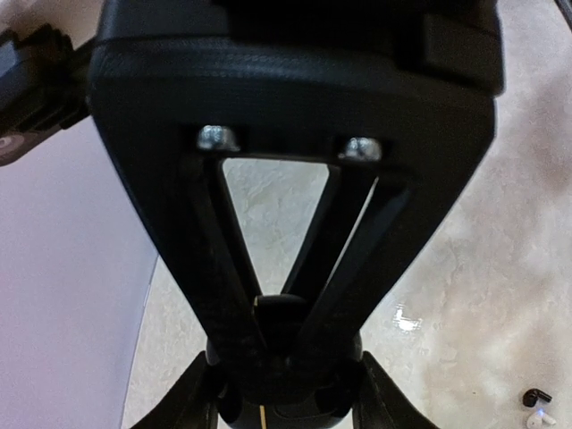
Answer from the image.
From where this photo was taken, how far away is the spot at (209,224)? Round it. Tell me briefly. Roughly 0.05 meters.
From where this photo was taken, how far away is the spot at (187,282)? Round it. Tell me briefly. Roughly 0.05 meters.
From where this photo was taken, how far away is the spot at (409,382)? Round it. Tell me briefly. Roughly 0.25 meters.
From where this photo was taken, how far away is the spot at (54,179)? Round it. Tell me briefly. Roughly 0.39 meters.
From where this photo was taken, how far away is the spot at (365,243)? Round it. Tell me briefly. Roughly 0.05 meters.
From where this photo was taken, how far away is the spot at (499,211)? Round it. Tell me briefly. Roughly 0.27 meters.
